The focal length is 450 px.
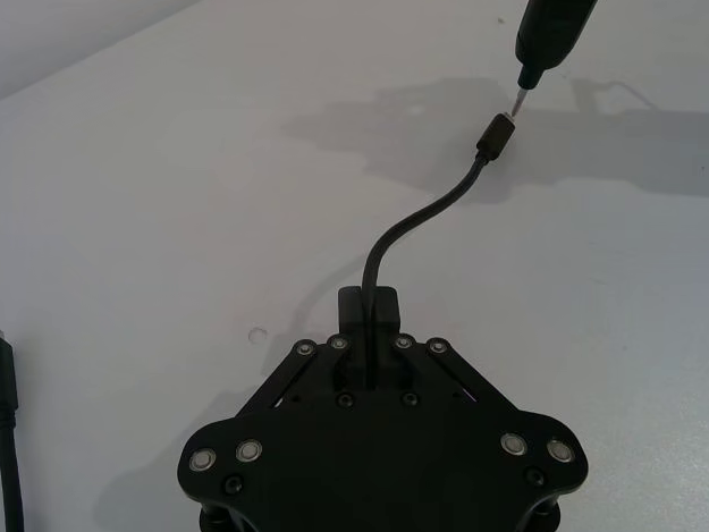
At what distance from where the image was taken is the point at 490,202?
0.718 ft

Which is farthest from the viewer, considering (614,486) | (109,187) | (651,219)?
(109,187)

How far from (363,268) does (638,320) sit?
11.9 cm

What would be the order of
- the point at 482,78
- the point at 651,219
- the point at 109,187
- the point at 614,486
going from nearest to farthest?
the point at 614,486
the point at 651,219
the point at 109,187
the point at 482,78

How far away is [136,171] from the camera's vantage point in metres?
0.241

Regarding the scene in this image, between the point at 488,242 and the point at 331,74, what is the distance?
0.146 metres

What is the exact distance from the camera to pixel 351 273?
0.668 ft

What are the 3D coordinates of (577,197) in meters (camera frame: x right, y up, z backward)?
(0.110, 0.033, -0.218)

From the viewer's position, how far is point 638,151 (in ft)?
0.754

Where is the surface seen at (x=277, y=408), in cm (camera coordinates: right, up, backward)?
(-2.0, -3.7, -11.5)

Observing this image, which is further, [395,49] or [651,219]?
[395,49]

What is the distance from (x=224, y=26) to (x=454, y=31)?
157 mm

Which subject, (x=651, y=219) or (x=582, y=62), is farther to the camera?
(x=582, y=62)

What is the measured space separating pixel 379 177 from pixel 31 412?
7.22 inches

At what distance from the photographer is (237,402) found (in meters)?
0.178

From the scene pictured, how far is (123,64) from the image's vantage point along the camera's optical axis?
292 millimetres

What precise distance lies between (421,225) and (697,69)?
19.7cm

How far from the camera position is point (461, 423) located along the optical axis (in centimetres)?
10.6

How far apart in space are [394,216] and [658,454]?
0.466ft

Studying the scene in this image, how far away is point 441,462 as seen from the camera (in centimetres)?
9.6

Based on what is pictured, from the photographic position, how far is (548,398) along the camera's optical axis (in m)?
0.173

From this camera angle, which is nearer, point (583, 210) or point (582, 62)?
point (583, 210)

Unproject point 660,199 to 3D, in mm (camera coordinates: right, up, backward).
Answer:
(149, 33, -215)
